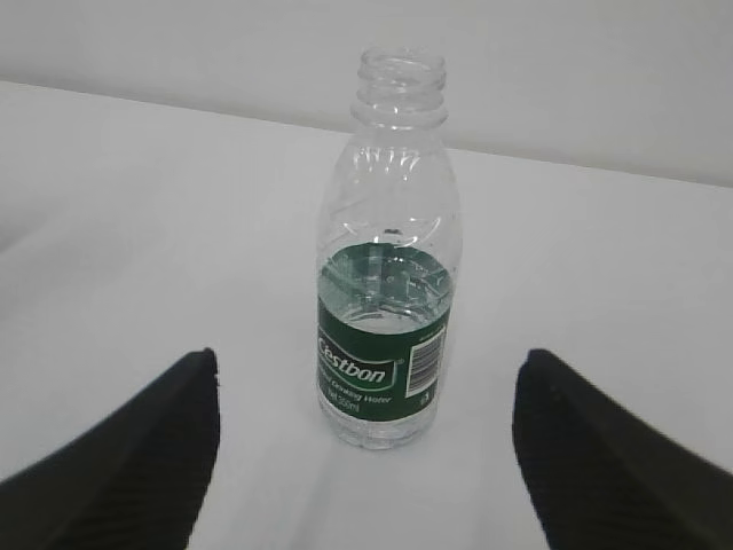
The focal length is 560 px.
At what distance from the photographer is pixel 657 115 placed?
1.561 ft

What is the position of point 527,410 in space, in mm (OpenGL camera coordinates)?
(31, -31, -111)

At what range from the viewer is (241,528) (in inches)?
9.55

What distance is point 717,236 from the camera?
0.431 m

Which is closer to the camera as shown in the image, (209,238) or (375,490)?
(375,490)

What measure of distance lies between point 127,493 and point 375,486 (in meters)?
0.199

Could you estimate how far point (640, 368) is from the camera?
320mm

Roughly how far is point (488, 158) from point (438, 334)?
33.7cm

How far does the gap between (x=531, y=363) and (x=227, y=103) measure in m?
0.540

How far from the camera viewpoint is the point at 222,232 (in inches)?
16.69

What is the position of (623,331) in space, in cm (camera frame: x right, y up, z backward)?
(15.5, -4.7, -34.5)

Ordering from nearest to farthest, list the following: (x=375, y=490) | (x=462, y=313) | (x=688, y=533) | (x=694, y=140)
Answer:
(x=688, y=533) → (x=375, y=490) → (x=462, y=313) → (x=694, y=140)

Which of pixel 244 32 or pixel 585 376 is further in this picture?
pixel 244 32

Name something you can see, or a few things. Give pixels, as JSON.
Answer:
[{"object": "water bottle", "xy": [386, 331]}]

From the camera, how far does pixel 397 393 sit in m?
0.234

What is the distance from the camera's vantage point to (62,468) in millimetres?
76

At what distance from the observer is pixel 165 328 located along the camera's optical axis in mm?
341

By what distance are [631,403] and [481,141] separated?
0.981 ft
